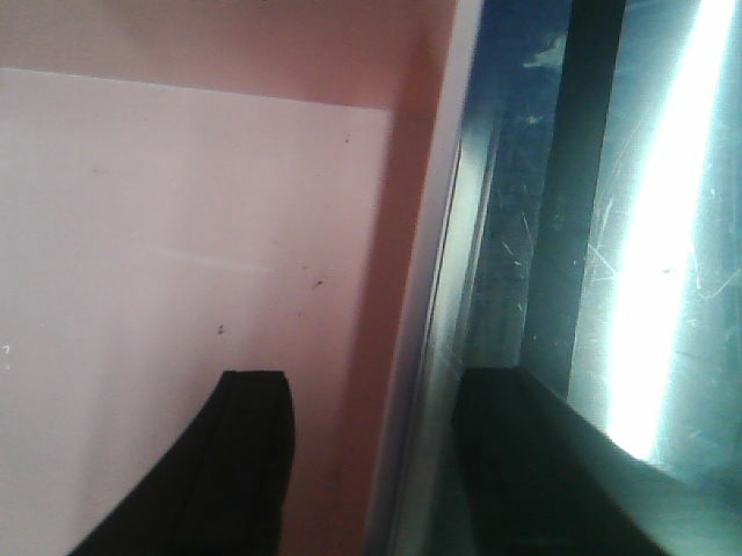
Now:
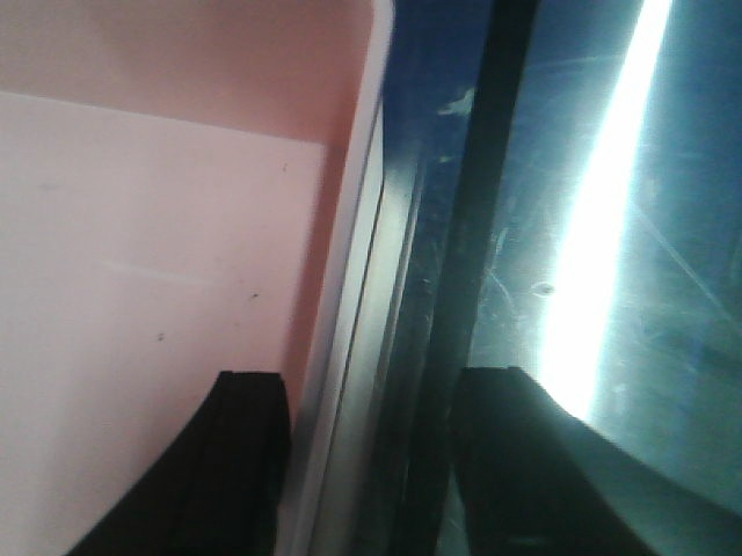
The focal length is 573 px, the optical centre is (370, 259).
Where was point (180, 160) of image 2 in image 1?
[232, 135]
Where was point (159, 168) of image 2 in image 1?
[210, 145]
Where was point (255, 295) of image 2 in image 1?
[319, 283]
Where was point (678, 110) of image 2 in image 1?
out of view
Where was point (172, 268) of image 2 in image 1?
[228, 254]
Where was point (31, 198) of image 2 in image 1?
[77, 182]
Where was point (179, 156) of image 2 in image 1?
[230, 131]
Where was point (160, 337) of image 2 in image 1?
[219, 330]
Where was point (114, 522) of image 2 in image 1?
on the gripper
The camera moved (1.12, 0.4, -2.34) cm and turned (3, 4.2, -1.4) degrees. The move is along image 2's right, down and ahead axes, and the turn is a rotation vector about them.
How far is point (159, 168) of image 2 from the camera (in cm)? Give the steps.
Same point in image 1: (210, 145)
Lens distortion: small
With the camera's turn undone = (210, 145) rotated by (-3, -4.2, 1.4) degrees = (168, 169)
Parallax in x = 168 - 159 = 9 px, too small to triangulate
Estimated depth ~ 22.3 cm
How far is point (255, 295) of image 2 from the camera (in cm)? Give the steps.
Same point in image 1: (319, 283)
Lens distortion: small
With the camera's turn undone = (319, 283) rotated by (-3, -4.2, 1.4) degrees = (275, 312)
Parallax in x = 275 - 255 = 20 px
Pixels from centre = 275 - 370 = -95 px
Depth = (focal length * move right - pixels from centre * move ahead) / parallax = (573 * 1.12 - (-95) * (-2.34)) / 20 = (641.76 - 222.3) / 20 = 419.46 / 20 = 21.0 cm
